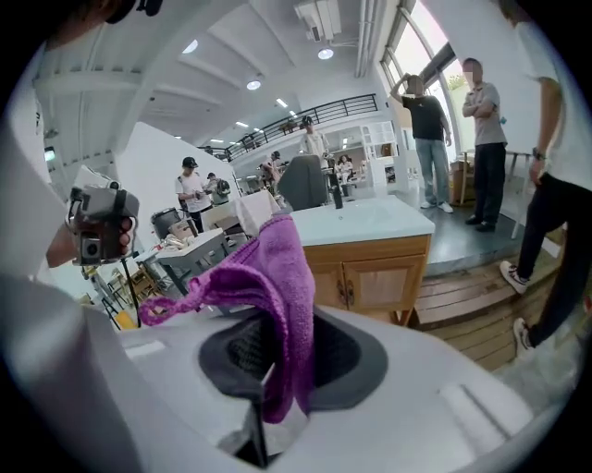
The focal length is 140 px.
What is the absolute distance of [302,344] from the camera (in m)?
0.080

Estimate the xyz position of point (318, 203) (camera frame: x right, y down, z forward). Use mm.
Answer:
(184, -275, 1236)

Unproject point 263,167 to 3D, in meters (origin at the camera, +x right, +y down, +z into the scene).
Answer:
(-0.923, -1.748, 3.409)

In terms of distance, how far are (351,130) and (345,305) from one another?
6715 mm

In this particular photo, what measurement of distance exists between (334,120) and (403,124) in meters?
4.095

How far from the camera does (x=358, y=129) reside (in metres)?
4.780

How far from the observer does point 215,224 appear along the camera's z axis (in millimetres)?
1528

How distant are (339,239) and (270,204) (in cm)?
152.9

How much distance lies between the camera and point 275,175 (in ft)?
11.108

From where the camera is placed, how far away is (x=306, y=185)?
3.510 feet

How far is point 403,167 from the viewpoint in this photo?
2.422 metres

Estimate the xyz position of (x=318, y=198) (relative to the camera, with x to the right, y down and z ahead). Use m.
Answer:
(0.182, -0.321, 1.217)

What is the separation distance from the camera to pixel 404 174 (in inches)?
97.44

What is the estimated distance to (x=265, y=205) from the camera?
5.738 feet

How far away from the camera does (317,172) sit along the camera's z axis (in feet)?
3.621
